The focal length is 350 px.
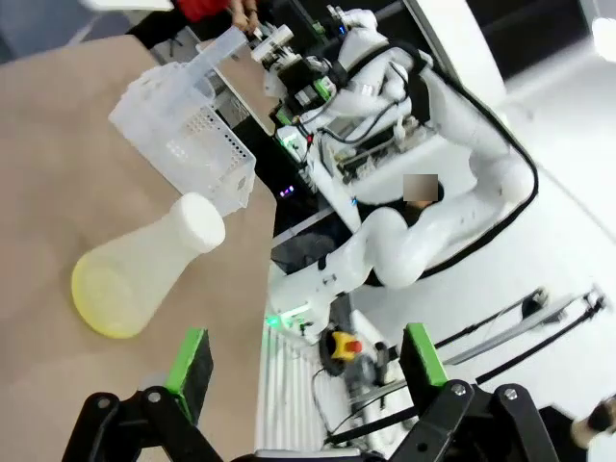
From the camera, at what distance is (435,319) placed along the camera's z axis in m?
2.76

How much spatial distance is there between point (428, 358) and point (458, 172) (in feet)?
13.43

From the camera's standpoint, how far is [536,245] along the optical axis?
2.55 m

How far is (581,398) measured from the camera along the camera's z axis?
61.52 inches

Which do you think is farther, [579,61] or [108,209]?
[579,61]

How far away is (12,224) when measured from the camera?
0.866 ft

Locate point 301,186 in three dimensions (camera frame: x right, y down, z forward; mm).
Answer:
(-39, -391, 2654)

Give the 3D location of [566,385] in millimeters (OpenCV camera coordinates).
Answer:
(1725, 985, 1700)

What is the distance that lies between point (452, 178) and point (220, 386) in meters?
3.88

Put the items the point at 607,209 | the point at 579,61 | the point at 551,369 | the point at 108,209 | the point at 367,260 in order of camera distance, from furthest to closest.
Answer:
1. the point at 579,61
2. the point at 607,209
3. the point at 551,369
4. the point at 367,260
5. the point at 108,209

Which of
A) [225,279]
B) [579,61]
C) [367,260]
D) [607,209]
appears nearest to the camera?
[225,279]

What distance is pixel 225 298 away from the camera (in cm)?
53.4

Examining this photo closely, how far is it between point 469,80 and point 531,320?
13.904 feet

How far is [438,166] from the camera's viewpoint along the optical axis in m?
4.06

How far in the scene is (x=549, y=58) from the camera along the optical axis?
374.7 cm

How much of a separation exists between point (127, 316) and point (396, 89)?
1739 mm

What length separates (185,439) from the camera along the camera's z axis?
0.08 meters

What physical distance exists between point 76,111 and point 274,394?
0.67 metres

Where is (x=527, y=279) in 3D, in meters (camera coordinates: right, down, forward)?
(1.791, 0.343, 2.418)

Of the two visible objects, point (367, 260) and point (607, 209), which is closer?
point (367, 260)

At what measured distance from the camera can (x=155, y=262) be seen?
0.913ft

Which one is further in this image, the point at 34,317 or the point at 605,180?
the point at 605,180

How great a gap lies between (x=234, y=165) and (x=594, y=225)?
3017 mm
